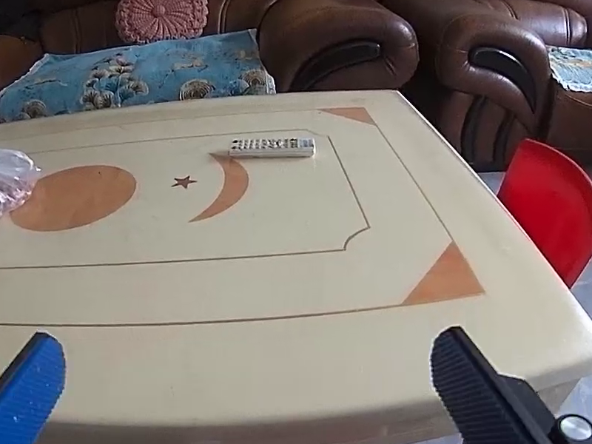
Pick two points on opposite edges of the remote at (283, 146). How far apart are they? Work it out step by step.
Actual size ≈ 14.2 cm
Endpoints: (228, 148), (315, 146)
Size in pixels = √((315 - 228)² + (148 - 146)²) = 87 px
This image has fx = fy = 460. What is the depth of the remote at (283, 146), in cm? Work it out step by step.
Distance = focal length · actual size / size in pixels = 460 · 14.2 / 87 = 75.1 cm
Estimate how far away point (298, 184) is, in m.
0.668
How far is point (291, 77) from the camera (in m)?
1.387
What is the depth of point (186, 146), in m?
0.799
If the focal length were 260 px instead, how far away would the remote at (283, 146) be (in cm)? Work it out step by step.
Distance = focal length · actual size / size in pixels = 260 · 14.2 / 87 = 42.4 cm
